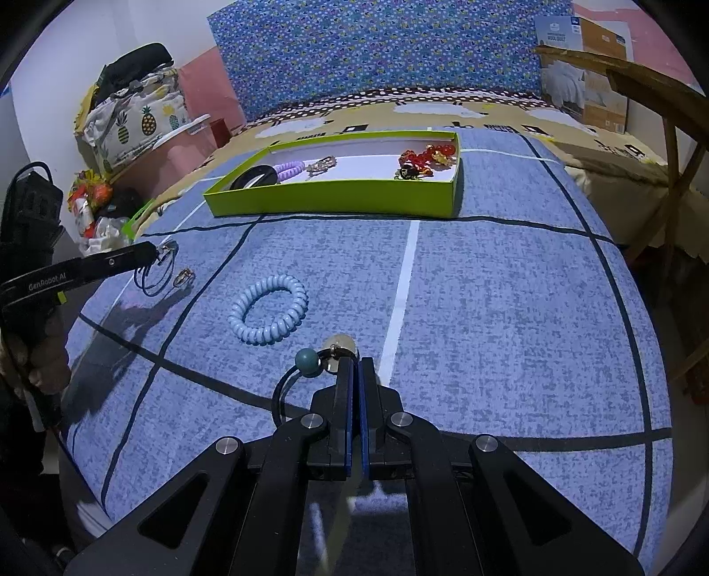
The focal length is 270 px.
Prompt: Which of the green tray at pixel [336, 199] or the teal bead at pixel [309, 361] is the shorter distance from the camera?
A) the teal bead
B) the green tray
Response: A

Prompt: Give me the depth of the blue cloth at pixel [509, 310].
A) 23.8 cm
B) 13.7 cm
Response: B

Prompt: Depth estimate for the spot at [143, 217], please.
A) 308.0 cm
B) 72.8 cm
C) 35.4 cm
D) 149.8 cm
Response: B

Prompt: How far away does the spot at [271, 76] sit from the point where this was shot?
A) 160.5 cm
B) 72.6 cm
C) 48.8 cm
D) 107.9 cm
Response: D

